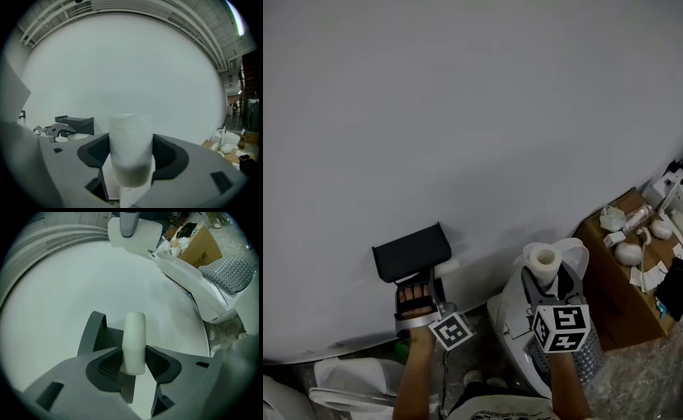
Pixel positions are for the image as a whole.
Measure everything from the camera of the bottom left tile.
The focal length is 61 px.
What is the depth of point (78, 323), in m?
0.15
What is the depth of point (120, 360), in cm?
8.7
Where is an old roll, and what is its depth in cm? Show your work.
Pixel: (134, 342)
Edge pixels: (122, 342), (146, 344)
Apparent size = √((146 - 122)² + (344 - 342)²) = 24 px
Real size ≈ 3.9 cm
Distance from the camera = focal length × real size / apparent size = 61 × 3.9 / 24 = 9.9 cm
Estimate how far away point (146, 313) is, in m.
0.26
